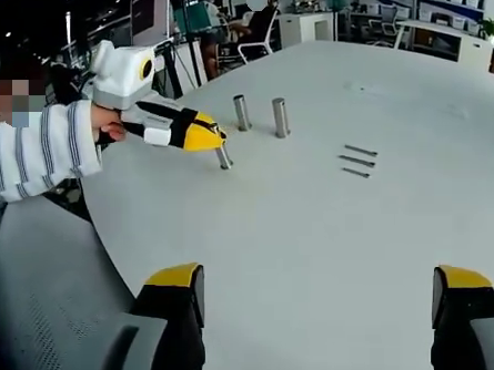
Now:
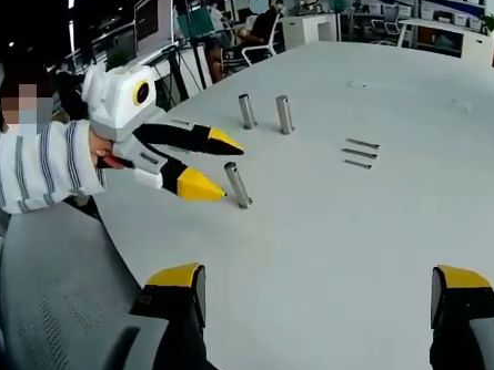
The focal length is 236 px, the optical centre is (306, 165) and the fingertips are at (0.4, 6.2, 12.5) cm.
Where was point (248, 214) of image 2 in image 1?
[244, 216]
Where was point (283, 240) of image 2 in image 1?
[279, 247]
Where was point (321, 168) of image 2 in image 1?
[317, 174]
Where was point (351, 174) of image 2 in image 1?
[348, 181]
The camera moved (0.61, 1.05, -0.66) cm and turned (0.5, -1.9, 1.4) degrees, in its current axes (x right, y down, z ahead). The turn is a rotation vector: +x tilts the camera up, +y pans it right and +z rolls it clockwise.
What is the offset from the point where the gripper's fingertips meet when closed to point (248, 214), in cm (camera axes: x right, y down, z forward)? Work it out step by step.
Match in image 1: (244, 216)
Lens distortion: small
With the camera's turn undone = (244, 216) rotated by (-0.5, 1.9, -1.4) degrees = (253, 219)
Shift in x = 253 - 248 = 5 px, too small to triangulate
Depth by eye ≈ 26.8 cm
Right of the camera ≈ -6.9 cm
Down from the camera ≈ 5.8 cm
From the fingertips = (right, down, depth) - fingertips = (-6.9, 5.8, 26.8) - (0.4, 6.2, 12.5) = (-7.3, -0.4, 14.3) cm
Between the fingers? no
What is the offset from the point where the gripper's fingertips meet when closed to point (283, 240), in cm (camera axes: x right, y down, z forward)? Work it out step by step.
Match in image 1: (279, 247)
Lens distortion: too large to triangulate
Depth by eye ≈ 23.5 cm
Right of the camera ≈ -2.4 cm
Down from the camera ≈ 7.8 cm
From the fingertips = (right, down, depth) - fingertips = (-2.4, 7.8, 23.5) - (0.4, 6.2, 12.5) = (-2.8, 1.6, 11.0) cm
Between the fingers? no
